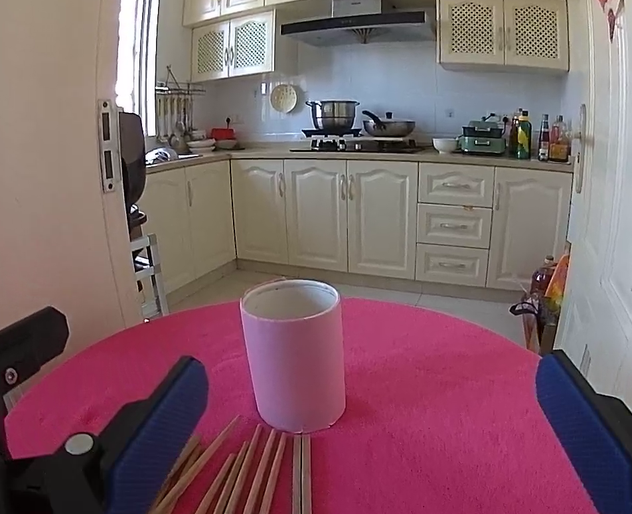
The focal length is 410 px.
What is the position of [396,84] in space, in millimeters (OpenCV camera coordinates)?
(478, -1071, 2351)

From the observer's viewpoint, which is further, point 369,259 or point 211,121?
point 211,121

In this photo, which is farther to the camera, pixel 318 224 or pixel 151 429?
pixel 318 224

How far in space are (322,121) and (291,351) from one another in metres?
2.270

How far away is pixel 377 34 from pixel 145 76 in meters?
1.556

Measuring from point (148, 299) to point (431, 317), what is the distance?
0.864 m

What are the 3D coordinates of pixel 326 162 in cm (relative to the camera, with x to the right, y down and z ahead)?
(5.1, -51.8, 221.8)

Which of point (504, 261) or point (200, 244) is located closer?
point (504, 261)

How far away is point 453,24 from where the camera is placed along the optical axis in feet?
6.241

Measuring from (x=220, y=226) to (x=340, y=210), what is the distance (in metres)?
0.768

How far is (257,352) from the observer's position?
11.38 inches

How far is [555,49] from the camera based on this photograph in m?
1.703

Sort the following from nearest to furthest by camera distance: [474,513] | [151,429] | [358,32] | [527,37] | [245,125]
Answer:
[151,429]
[474,513]
[527,37]
[358,32]
[245,125]

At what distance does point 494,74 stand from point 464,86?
19.8 centimetres

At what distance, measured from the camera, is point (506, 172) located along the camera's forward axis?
1.815 m

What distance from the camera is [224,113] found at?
2952 millimetres

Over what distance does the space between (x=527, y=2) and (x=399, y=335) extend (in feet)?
7.087

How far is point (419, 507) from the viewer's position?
0.744 feet

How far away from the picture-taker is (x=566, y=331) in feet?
3.550

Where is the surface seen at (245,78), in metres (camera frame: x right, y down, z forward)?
(-0.545, -1.299, 2.795)

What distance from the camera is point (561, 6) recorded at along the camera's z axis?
1.600 meters

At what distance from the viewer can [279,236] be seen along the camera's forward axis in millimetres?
2489

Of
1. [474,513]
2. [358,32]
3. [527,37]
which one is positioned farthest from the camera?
[358,32]
